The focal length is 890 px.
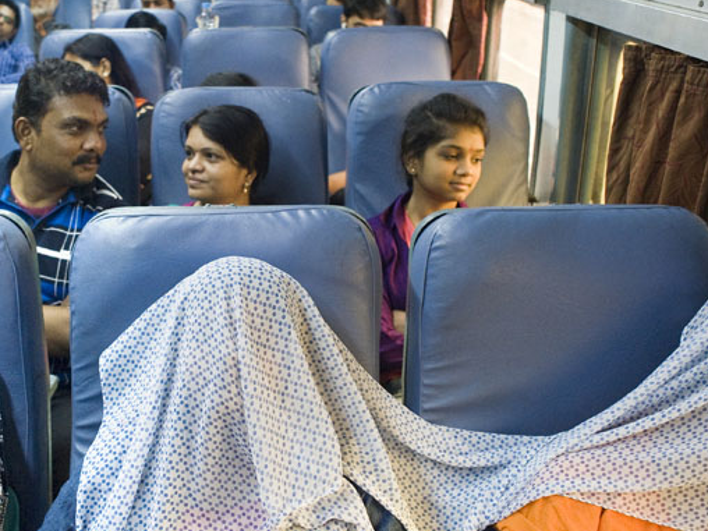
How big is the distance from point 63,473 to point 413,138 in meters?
1.40

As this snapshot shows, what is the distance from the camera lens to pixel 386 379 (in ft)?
7.45

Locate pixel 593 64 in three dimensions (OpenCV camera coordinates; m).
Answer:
(0.87, -0.74, 3.47)

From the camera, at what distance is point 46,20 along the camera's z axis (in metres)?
6.60

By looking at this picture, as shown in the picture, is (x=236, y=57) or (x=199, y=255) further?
(x=236, y=57)

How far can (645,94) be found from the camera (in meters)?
2.64

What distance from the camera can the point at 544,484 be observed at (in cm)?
146

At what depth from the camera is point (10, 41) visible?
18.0ft

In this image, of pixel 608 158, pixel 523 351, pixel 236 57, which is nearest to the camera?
pixel 523 351

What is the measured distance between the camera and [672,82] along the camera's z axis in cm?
244

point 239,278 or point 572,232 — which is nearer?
point 239,278

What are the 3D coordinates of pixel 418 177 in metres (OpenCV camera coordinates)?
(0.18, -0.25, 2.65)

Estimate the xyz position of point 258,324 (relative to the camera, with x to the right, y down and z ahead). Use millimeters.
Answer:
(-147, 90, 1364)

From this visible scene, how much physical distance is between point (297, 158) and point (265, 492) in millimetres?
1709

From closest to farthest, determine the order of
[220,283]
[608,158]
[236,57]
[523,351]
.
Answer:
[220,283] < [523,351] < [608,158] < [236,57]

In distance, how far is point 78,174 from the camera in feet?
7.52

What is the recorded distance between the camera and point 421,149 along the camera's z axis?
2.67 m

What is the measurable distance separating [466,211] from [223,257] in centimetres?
44

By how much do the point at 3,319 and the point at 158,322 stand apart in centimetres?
31

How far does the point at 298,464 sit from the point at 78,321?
1.63 ft

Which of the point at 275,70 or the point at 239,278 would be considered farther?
the point at 275,70

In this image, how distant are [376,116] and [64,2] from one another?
629 centimetres

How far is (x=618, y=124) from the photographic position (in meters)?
2.86
